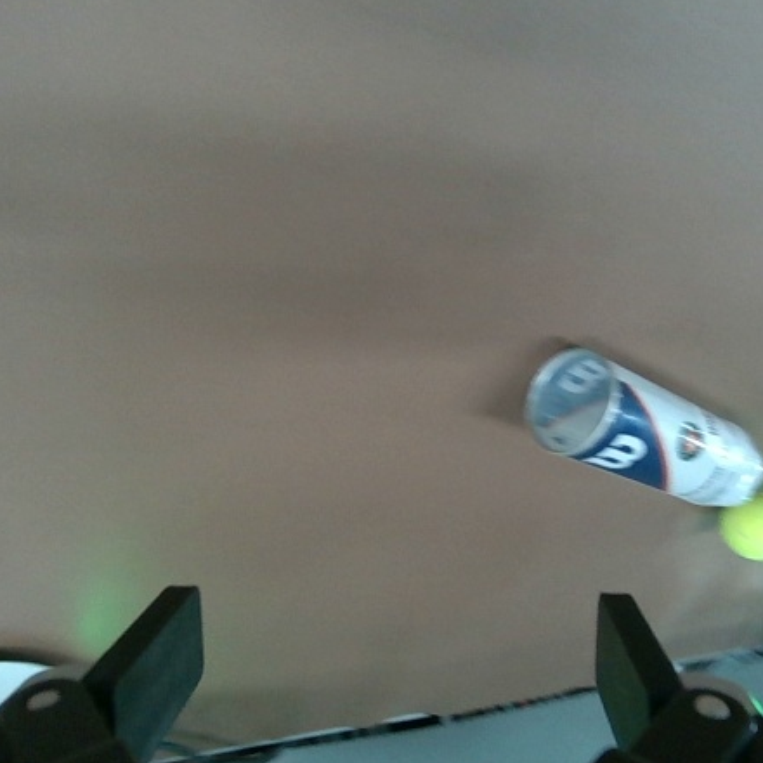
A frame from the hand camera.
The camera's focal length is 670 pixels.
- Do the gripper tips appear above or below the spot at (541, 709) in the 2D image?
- above
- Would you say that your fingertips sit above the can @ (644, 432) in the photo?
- nope
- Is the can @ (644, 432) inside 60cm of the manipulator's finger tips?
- yep
